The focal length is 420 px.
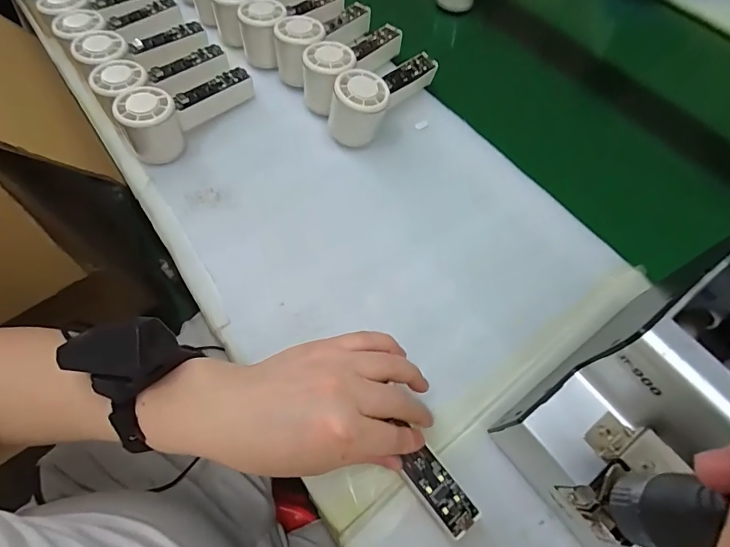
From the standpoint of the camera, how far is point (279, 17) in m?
0.496

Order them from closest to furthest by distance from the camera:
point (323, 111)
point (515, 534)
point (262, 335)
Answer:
point (515, 534), point (262, 335), point (323, 111)

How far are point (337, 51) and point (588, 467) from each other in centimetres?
44.6

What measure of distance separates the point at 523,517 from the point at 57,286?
0.531 m

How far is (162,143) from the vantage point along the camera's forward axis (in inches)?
17.76

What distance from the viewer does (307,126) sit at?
1.604 feet

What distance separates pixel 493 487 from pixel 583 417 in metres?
0.095

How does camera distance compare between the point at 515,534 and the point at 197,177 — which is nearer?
the point at 515,534

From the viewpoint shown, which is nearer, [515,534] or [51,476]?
[515,534]

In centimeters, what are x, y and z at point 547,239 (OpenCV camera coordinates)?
(18.0, -3.3, 41.6)

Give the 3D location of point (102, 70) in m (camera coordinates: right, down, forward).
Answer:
(-0.283, -0.219, 0.457)

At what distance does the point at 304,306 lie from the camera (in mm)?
389

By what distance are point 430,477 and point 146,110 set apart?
42.6 cm

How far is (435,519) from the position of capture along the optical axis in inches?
11.89

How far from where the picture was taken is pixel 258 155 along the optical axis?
469 mm

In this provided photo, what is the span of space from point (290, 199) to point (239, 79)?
0.170 m

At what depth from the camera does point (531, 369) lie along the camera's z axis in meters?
0.352

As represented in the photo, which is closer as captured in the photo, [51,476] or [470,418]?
[470,418]

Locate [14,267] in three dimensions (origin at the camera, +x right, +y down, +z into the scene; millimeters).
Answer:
(-381, -7, 461)

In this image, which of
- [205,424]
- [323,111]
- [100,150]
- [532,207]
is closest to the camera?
[205,424]

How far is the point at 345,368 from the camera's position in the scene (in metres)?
0.265

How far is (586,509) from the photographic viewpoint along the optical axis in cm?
25.3

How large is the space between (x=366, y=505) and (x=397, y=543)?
32 millimetres
